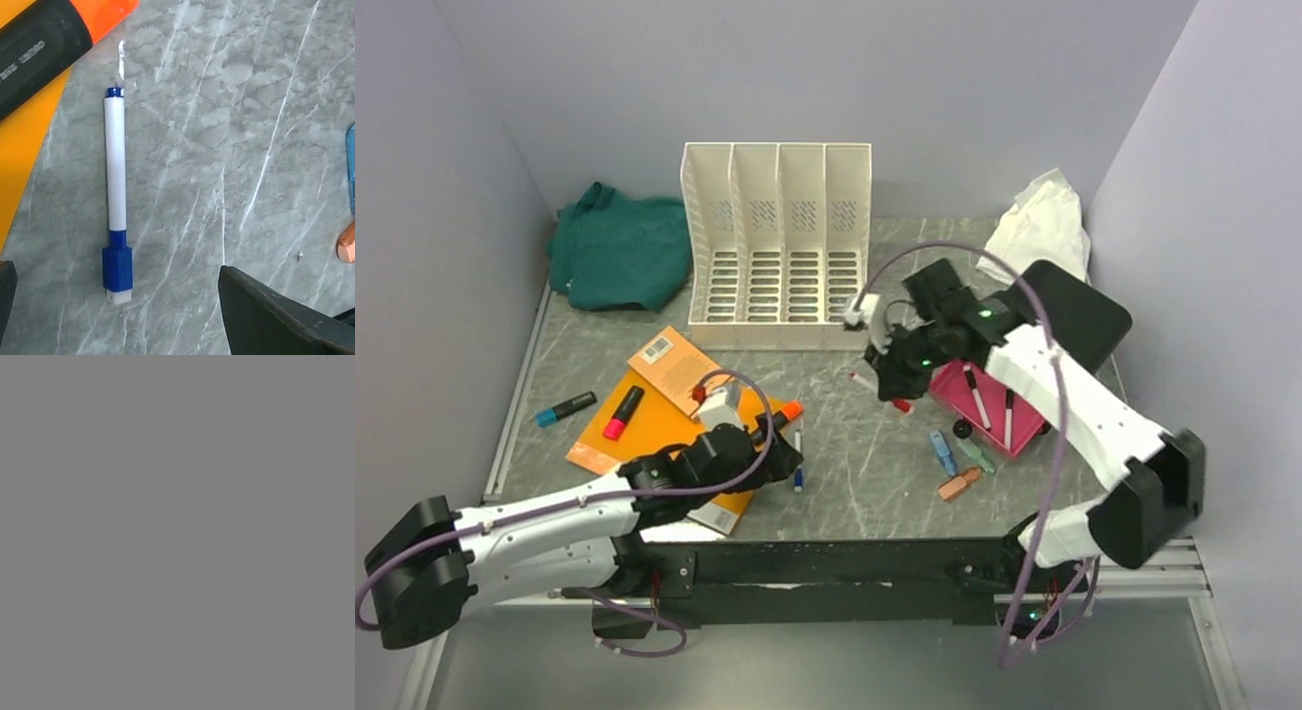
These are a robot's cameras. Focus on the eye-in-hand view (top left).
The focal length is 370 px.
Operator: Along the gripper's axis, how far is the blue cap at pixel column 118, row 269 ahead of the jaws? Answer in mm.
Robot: 26
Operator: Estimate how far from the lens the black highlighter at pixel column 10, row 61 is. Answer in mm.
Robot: 144
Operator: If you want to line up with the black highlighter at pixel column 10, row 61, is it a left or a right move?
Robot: left
